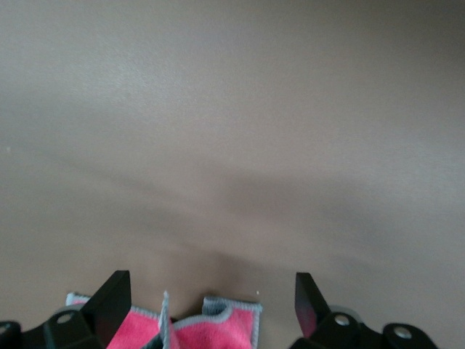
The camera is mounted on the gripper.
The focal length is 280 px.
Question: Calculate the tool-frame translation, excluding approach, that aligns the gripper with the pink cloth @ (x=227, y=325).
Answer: Right 0.006 meters / down 0.061 meters

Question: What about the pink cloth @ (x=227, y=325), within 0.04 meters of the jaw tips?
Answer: Nope

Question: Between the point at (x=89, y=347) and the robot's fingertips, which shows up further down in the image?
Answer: The point at (x=89, y=347)

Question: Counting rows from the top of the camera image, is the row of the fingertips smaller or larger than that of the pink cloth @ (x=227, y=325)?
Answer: Smaller

